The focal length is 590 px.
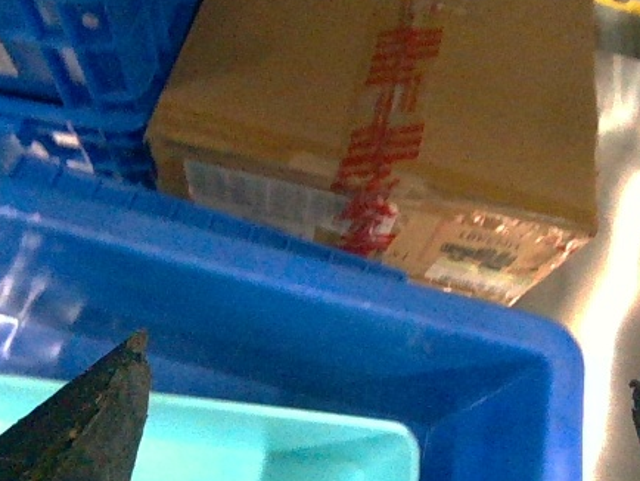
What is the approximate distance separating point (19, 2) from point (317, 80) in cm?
22.6

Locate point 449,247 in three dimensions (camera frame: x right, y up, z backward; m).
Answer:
(0.117, -0.006, -0.533)

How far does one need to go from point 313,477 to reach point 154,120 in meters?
0.290

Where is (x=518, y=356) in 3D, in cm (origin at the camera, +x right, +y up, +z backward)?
(8.5, -5.0, -25.3)

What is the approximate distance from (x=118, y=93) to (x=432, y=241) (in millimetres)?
290

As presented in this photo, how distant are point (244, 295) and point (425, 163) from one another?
0.891ft

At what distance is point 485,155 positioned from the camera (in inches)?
19.38

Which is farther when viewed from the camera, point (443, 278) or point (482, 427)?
point (443, 278)

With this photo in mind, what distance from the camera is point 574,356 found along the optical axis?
0.246m

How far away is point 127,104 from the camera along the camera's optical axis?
18.64 inches

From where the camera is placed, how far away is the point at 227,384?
0.368 meters

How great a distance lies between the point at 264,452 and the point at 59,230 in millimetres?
191

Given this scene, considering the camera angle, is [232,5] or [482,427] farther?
[232,5]

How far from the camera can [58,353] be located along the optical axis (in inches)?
14.69

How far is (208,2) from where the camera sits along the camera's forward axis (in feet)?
1.689

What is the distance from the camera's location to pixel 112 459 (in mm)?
88

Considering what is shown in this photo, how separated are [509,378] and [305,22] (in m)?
0.372

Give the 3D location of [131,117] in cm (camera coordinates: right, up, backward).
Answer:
(-15.1, 9.9, -47.7)

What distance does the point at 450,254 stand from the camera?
1.793 ft

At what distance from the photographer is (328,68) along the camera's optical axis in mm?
506
